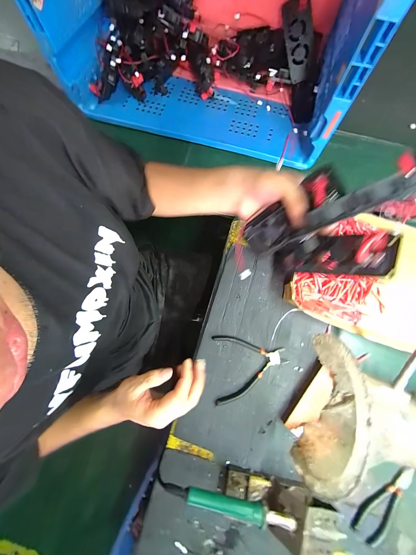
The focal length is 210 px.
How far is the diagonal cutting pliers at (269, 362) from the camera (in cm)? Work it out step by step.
Edge pixels: (215, 404), (284, 348)
True span across the line of sight ≈ 17.7 cm
Apparent span = sqrt((284 - 215)^2 + (404 - 348)^2) = 89 px
Distance from the camera = focal length * true span / apparent span = 210 * 17.7 / 89 = 41.8 cm
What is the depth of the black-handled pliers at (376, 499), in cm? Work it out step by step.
Edge pixels: (403, 466), (366, 544)
True span across the line of sight ≈ 15.4 cm
Apparent span = sqrt((403 - 366)^2 + (544 - 466)^2) = 86 px
Distance from the camera = focal length * true span / apparent span = 210 * 15.4 / 86 = 37.6 cm
